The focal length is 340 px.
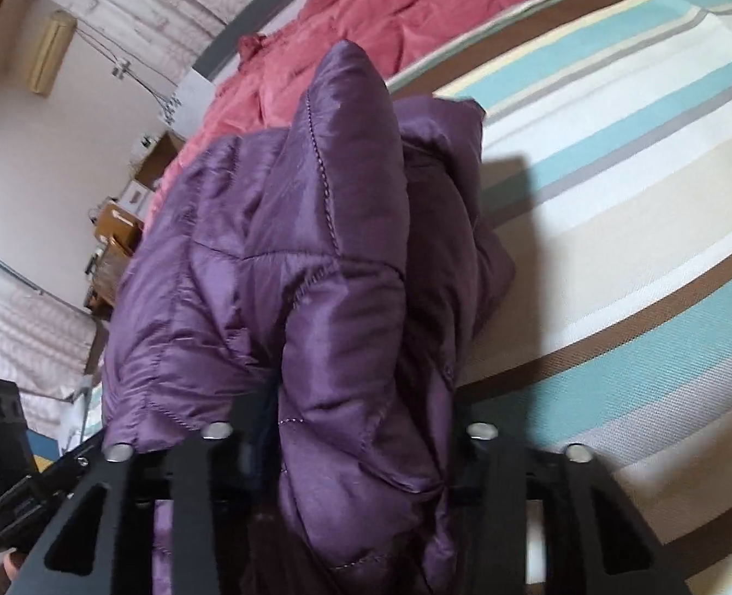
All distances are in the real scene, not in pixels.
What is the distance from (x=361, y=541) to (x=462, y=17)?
571mm

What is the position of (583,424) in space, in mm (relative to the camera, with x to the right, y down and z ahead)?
(72, 42, 88)

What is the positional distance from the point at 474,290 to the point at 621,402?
0.215 feet

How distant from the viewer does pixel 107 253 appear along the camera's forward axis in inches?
51.34

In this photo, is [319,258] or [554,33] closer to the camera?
[319,258]

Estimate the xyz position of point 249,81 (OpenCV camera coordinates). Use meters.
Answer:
(-0.414, -0.779, 0.980)

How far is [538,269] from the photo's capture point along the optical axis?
4.94 inches

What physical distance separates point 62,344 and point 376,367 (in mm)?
2189

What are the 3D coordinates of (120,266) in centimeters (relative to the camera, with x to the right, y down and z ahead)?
(-122.3, -14.3, 135.5)

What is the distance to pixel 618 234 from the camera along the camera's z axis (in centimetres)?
10.6

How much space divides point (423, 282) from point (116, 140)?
326.5cm

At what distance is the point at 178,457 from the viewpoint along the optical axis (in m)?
0.063

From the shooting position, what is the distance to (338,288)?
0.257 ft

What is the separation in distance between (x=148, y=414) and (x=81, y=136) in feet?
10.771

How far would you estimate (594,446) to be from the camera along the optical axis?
82 mm

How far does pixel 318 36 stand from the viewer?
1.854ft

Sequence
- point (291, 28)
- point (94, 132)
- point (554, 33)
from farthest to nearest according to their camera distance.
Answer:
point (94, 132) → point (291, 28) → point (554, 33)

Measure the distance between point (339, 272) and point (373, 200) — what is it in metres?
0.021

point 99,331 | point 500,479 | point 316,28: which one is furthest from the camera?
point 99,331

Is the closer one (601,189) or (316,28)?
(601,189)

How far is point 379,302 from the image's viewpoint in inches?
3.16

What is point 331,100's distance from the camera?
8.4 centimetres
